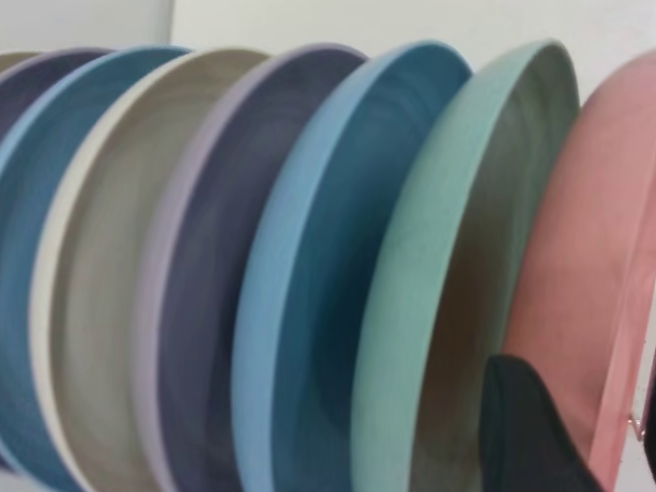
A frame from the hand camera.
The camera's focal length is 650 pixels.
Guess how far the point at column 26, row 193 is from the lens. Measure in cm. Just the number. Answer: 22.6
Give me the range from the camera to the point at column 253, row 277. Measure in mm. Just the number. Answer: 175
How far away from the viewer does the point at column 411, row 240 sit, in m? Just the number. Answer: 0.150
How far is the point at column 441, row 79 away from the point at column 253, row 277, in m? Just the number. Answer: 0.116
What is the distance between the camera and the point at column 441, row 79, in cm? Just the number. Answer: 24.4
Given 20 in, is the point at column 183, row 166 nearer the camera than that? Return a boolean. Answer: True
